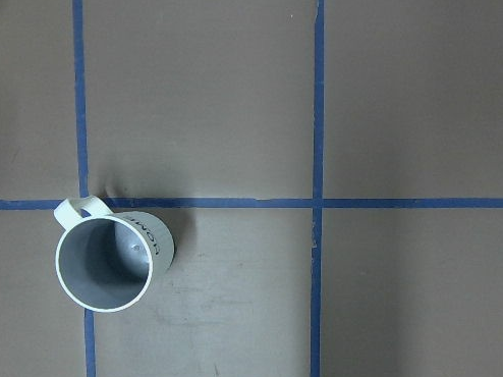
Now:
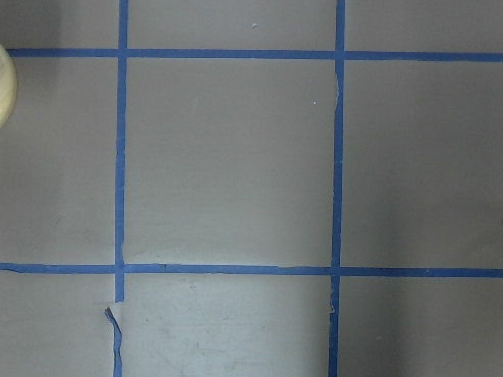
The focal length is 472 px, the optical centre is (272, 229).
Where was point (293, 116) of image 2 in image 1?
[269, 31]
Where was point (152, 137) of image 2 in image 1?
[113, 57]
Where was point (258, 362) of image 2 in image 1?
[236, 300]
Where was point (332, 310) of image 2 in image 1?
[314, 245]
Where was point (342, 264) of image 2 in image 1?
[325, 195]
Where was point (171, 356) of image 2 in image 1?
[144, 295]
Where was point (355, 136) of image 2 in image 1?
[339, 52]
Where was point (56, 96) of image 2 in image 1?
[6, 12]
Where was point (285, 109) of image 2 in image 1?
[260, 23]
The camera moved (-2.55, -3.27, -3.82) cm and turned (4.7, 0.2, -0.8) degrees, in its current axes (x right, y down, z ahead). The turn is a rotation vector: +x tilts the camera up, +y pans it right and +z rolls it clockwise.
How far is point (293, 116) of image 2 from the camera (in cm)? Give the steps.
In image 1: (269, 31)
Lens distortion: small
With the camera's turn undone = (269, 31) rotated by (-4.7, -0.2, 0.8) degrees = (270, 75)
Shift in y = 75 − 116 = -41 px
Pixels from centre = 75 − 229 = -154 px
Depth = (focal length × move down − pixels from centre × move ahead) / shift = (472 × (-3.27) − (-154) × (-3.82)) / (-41) = (-1543.44 − 588.28) / (-41) = -2131.72 / (-41) = 52.0 cm
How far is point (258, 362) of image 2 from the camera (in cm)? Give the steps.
In image 1: (236, 300)
Lens distortion: small
With the camera's turn undone = (236, 300) rotated by (-4.7, -0.2, 0.8) degrees = (232, 340)
Shift in x = 232 − 258 = -26 px
Pixels from centre = 232 − 272 = -40 px
Depth = (focal length × move right − pixels from centre × move ahead) / shift = (472 × (-2.55) − (-40) × (-3.82)) / (-26) = (-1203.6 − 152.8) / (-26) = -1356.4 / (-26) = 52.2 cm
